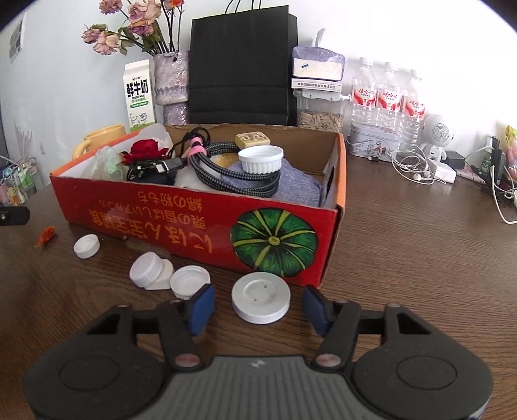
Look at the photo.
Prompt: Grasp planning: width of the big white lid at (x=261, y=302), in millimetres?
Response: The real-world width of the big white lid at (x=261, y=302) is close to 39 millimetres.

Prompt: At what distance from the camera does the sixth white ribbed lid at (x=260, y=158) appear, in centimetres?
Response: The sixth white ribbed lid at (x=260, y=158) sits 19.6 centimetres from the camera.

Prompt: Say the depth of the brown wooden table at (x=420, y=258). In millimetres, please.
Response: Measured from the camera, the brown wooden table at (x=420, y=258) is 198 millimetres away.

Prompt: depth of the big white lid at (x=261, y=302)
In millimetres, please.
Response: The big white lid at (x=261, y=302) lies at roughly 154 millimetres from the camera.

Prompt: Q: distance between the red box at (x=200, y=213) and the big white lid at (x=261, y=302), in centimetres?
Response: Taking depth into account, the red box at (x=200, y=213) and the big white lid at (x=261, y=302) are 7.2 centimetres apart.

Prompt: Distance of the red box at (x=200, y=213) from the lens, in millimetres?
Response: From where the picture was taken, the red box at (x=200, y=213) is about 158 millimetres away.

